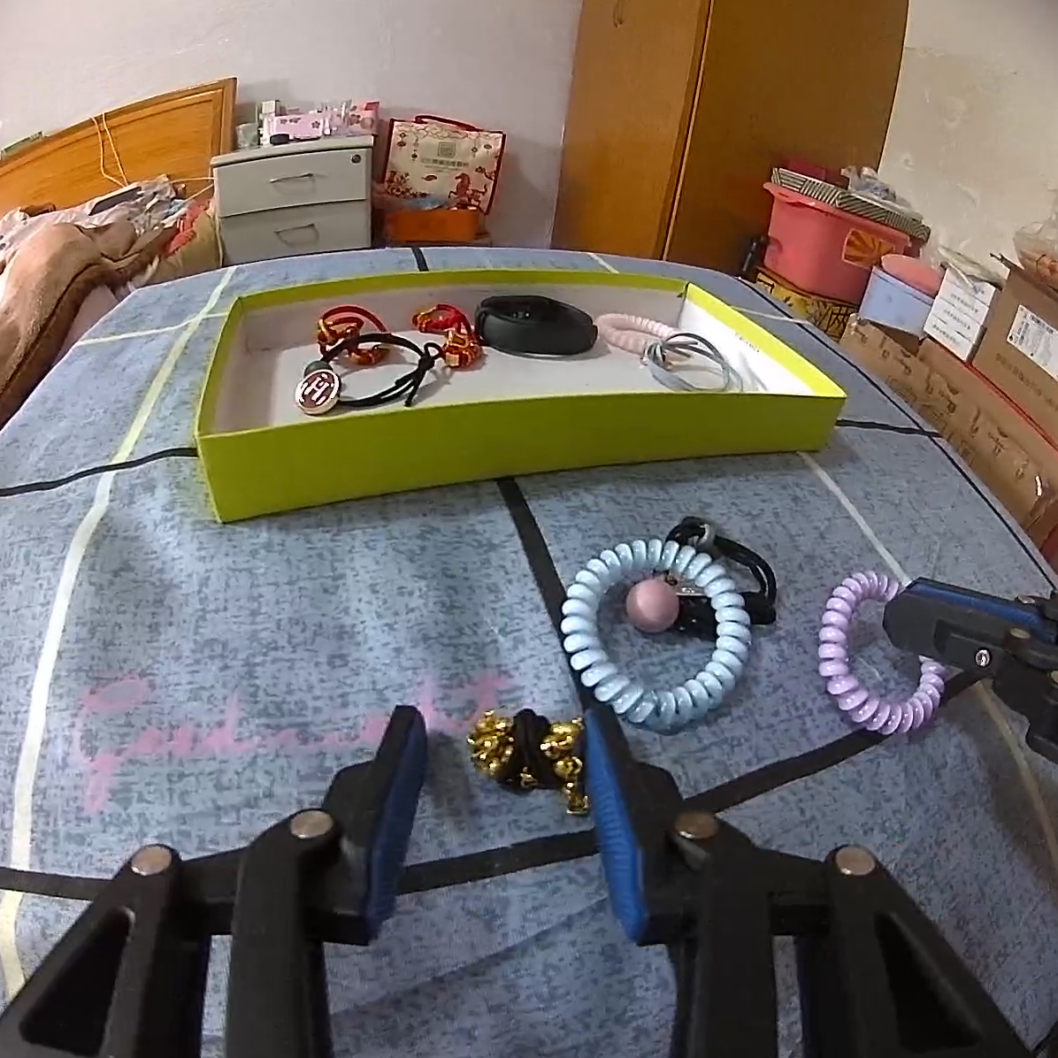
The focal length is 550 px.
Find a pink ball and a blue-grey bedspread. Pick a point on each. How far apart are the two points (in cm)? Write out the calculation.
Pink ball: at (653, 605), depth ≈ 14.4 cm
Blue-grey bedspread: at (244, 609), depth ≈ 14.4 cm
Offset in the image plane ≈ 11.5 cm
Depth offset = 14.4 − 14.4 = 0.0 cm
Distance = √(offset in the image plane² + depth offset²) = √(11.5² + 0.0²) = 11.5 cm
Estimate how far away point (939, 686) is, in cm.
12.8
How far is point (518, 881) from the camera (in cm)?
10.0
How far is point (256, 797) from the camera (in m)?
0.11
